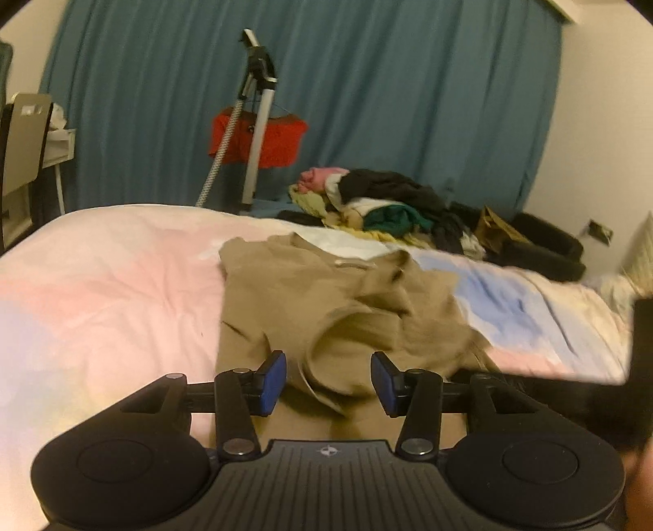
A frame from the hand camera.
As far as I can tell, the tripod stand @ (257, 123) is 92.5 cm from the camera.
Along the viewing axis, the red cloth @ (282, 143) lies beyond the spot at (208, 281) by 73.0 cm.
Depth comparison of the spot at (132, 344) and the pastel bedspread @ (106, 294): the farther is the pastel bedspread @ (106, 294).
